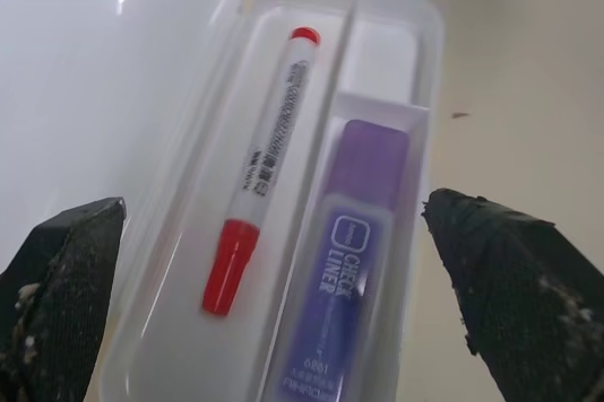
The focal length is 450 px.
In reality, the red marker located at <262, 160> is 1.4 cm wide.
